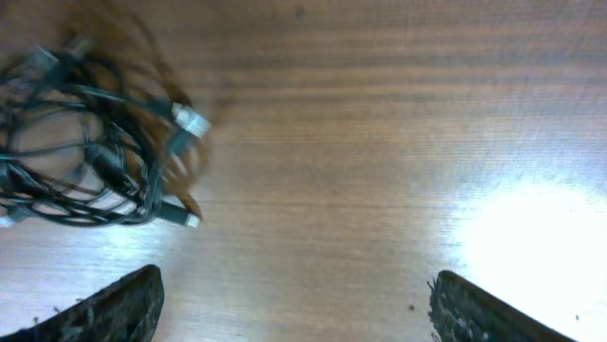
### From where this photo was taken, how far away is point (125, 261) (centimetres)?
It's 25.9 centimetres away.

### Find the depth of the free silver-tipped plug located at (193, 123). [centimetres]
Its depth is about 20.6 centimetres.

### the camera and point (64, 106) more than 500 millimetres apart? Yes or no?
no

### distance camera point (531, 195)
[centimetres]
Around 18.1 centimetres.

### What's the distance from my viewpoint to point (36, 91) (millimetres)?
Somewhere near 220 millimetres.

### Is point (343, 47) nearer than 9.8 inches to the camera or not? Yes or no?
yes

